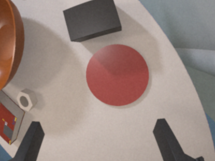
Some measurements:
Say the depth of the coaster located at (117, 75). Round it. Tell me briefly.
Answer: 21 cm from the camera.
Say the depth of the nut located at (24, 100). Round it. Tell me briefly.
Answer: 24 cm from the camera.
Say the depth of the book located at (0, 113). Round it. Tell me briefly.
Answer: 23 cm from the camera.
Say the depth of pixel (124, 85). Round it. Tell me briefly.
Answer: 21 cm from the camera.
Say the depth of pixel (9, 143). Round it. Tell me briefly.
Answer: 25 cm from the camera.
Say the depth of pixel (68, 156). Round it. Tell me briefly.
Answer: 27 cm from the camera.
Compare the depth of the block located at (92, 19) and pixel (130, 103); which is closer to the camera? Tell me briefly.
Answer: Closer: the block located at (92, 19)
